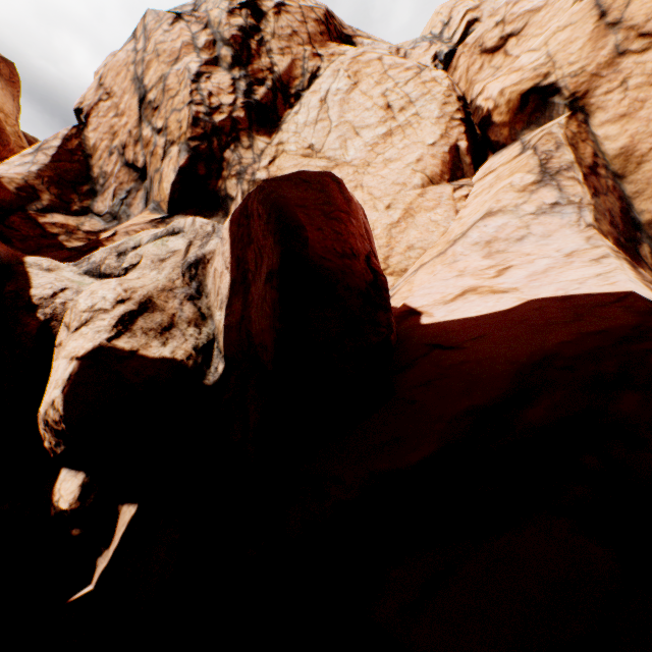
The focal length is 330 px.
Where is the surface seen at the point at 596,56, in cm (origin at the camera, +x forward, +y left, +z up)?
(1188, -985, 982)

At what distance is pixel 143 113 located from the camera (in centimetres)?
1877

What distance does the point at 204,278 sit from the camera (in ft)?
23.1

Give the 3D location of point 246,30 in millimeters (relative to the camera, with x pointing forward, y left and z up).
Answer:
(18469, 4531, 16766)

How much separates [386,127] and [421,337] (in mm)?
14877

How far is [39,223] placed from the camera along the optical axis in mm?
17219

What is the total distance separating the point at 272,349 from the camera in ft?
13.5

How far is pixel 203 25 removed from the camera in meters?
18.5

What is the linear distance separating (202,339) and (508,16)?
22.3 metres

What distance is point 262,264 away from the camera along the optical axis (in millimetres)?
4660

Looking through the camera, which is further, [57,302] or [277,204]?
[57,302]

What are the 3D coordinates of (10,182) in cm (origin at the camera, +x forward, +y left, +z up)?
(1720, 1664, 755)

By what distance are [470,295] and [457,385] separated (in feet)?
9.73

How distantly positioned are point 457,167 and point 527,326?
1275cm

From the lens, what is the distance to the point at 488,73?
666 inches

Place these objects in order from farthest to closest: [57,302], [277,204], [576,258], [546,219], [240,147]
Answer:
[240,147] > [546,219] > [57,302] > [576,258] > [277,204]

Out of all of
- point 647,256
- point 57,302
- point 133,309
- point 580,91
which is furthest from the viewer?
point 580,91

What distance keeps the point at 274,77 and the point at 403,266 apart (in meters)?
14.7

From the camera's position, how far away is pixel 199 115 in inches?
637

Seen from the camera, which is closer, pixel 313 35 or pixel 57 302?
pixel 57 302

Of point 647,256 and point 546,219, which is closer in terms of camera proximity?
point 546,219

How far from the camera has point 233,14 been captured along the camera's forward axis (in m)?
18.5

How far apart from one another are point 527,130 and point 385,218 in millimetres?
7415
